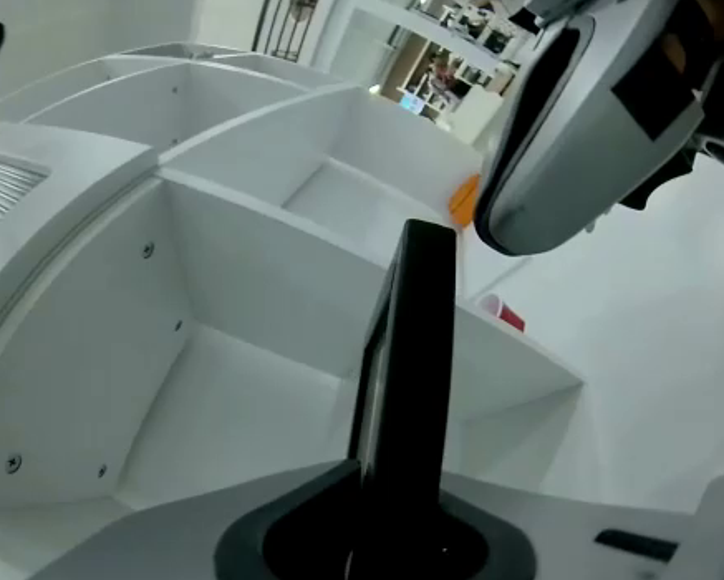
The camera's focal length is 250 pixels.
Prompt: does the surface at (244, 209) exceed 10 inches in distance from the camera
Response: no

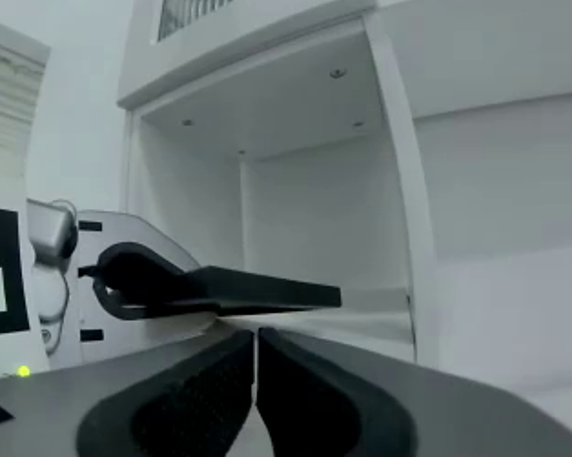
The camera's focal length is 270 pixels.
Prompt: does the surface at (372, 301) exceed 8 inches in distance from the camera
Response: yes

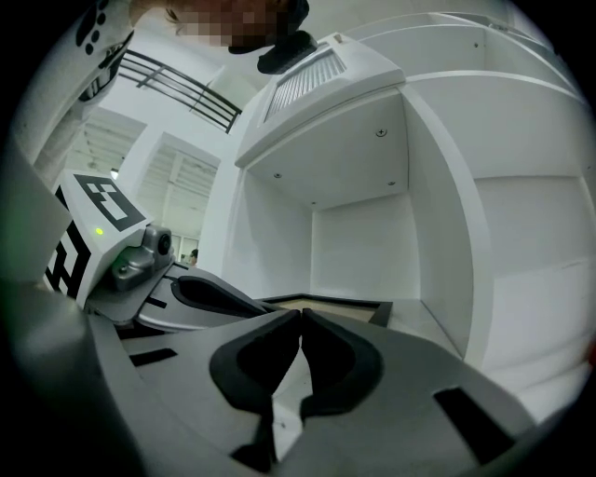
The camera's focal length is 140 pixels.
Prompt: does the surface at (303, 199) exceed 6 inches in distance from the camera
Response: yes

